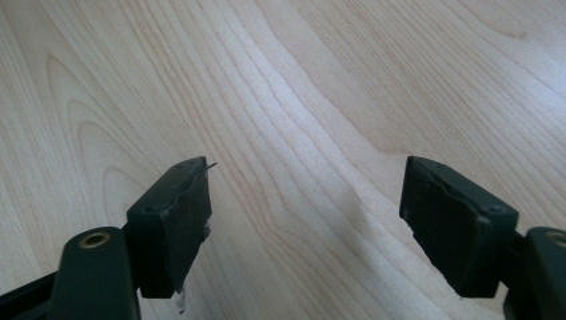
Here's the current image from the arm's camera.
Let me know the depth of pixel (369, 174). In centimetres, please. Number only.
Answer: 14.3
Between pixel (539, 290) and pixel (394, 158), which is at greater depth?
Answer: pixel (394, 158)
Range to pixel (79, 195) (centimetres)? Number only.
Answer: 14.0
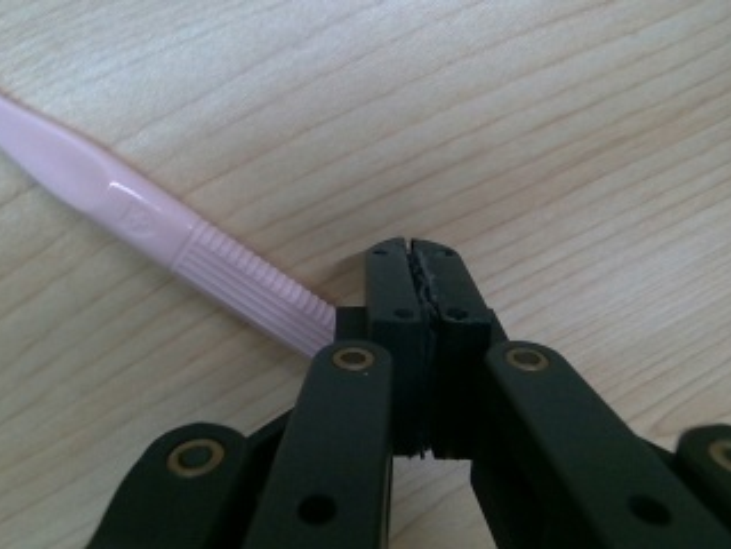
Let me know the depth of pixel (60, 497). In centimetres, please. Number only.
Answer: 10.6
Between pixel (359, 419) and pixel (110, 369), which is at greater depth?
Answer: pixel (110, 369)
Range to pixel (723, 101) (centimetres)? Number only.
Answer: 11.7
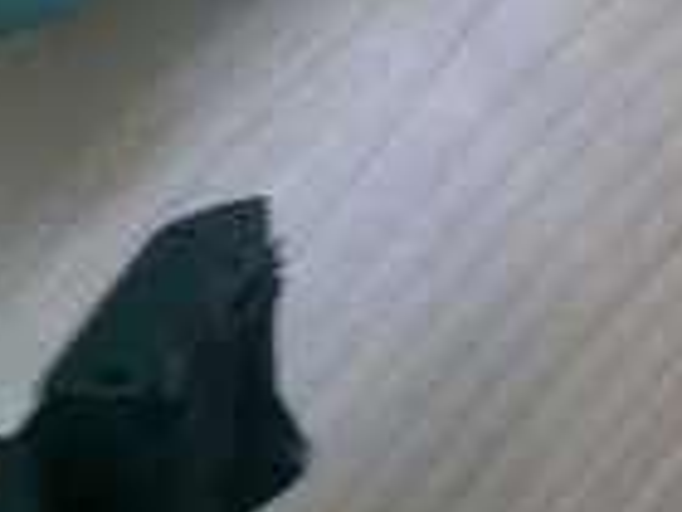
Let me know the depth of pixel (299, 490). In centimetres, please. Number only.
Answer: 15.7
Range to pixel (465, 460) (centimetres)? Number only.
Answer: 16.0
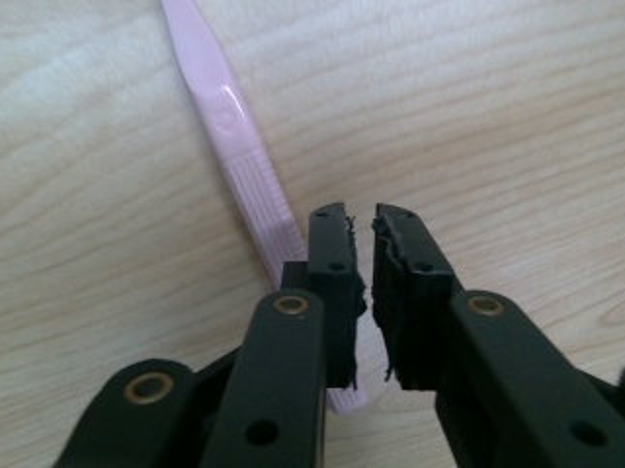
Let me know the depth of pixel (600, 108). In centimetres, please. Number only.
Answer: 13.2
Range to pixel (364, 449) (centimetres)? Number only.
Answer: 13.9
